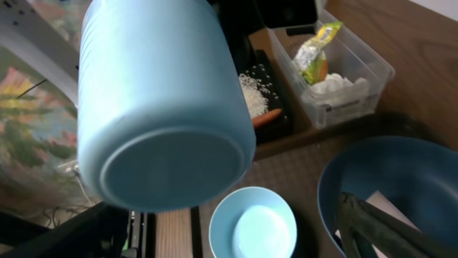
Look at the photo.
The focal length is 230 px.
Measured at the fingertips, my distance to the bowl at (252, 197) is 10.9 in.
